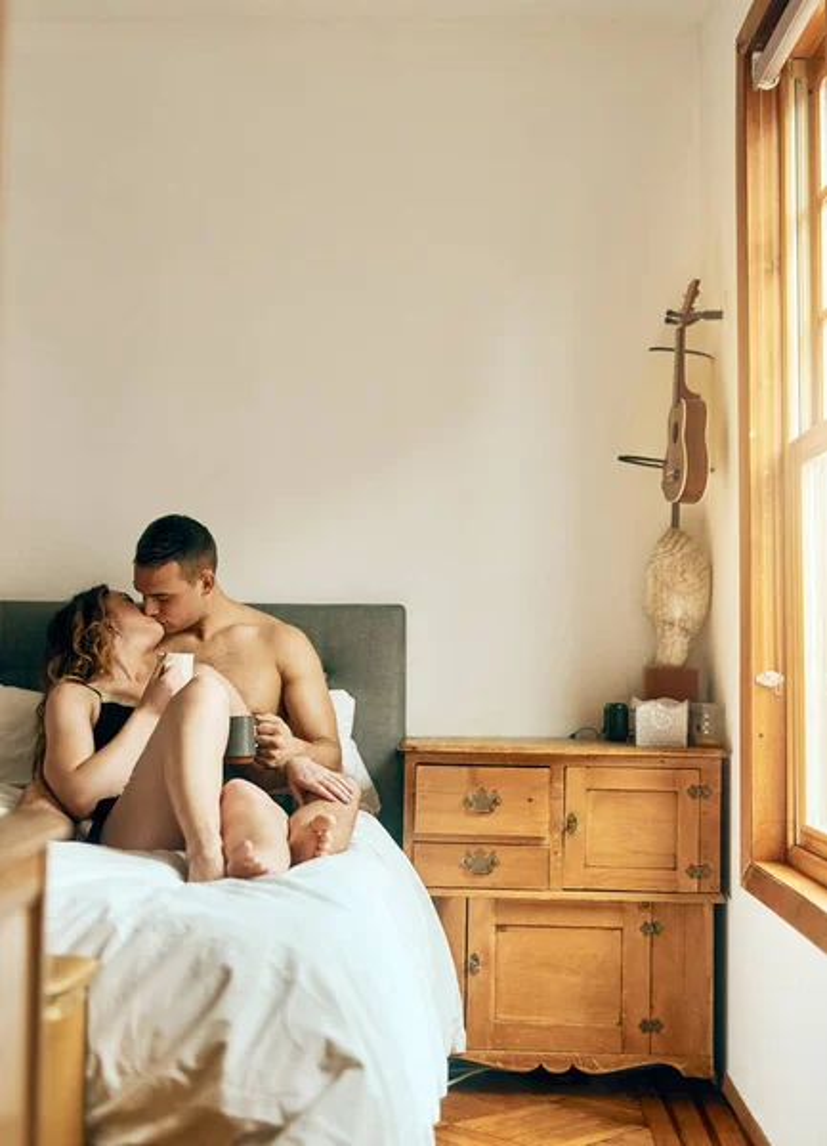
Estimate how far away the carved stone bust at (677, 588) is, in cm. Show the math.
Endpoints: (677, 527), (677, 666)
Physical span ~ 38.4 cm
Span in the image = 666 - 527 = 139 px
Focal length ~ 1210 px
Distance = focal length * physical span / span in the image = 1210 * 38.4 / 139 = 334.3 cm
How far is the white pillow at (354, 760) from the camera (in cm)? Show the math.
Endpoints: (337, 689), (368, 813)
Physical span ~ 34.7 cm
Span in the image = sqrt((368 - 337)**2 + (813 - 689)**2) = 128 px
Distance = focal length * physical span / span in the image = 1210 * 34.7 / 128 = 328.0 cm
